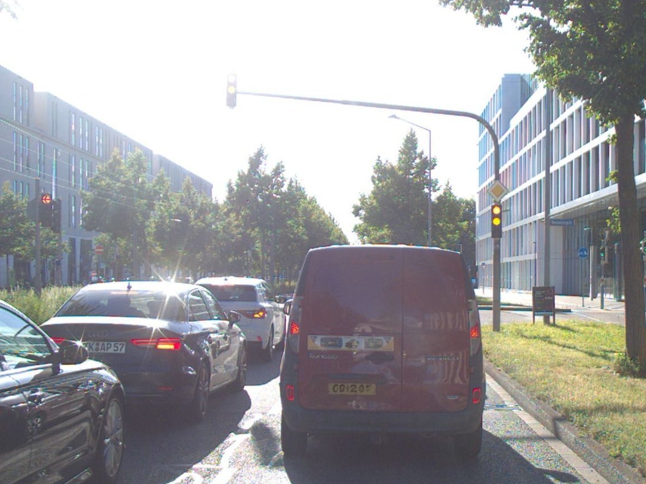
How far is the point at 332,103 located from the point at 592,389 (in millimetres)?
13926

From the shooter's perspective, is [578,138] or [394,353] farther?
[578,138]

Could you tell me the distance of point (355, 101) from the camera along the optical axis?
23.8 m

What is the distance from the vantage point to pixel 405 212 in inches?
2619

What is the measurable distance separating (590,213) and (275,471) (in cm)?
6816

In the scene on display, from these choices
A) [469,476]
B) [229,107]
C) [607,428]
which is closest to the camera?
[469,476]

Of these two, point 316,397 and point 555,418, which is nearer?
point 316,397

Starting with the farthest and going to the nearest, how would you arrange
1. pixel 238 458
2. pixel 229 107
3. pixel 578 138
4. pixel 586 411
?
pixel 578 138, pixel 229 107, pixel 586 411, pixel 238 458

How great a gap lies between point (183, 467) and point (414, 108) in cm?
1726

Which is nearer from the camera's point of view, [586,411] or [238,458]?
[238,458]

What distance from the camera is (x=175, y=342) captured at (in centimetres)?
917

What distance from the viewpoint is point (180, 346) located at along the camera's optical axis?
9154mm

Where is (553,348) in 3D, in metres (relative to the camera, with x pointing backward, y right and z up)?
(-17.54, 4.51, -1.99)

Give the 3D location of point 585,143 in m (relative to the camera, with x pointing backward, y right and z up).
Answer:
(-64.25, 18.69, 6.73)

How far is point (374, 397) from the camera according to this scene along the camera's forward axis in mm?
7436

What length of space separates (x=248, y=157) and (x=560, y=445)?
62.6 m

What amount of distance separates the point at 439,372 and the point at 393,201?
59.7 metres

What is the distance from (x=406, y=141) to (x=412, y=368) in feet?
204

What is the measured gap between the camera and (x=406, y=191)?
66254 millimetres

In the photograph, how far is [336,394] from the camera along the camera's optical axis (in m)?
7.41

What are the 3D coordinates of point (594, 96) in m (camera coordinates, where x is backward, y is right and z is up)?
(-13.86, 4.18, 2.15)

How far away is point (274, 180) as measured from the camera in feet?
228

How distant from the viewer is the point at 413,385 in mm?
7365
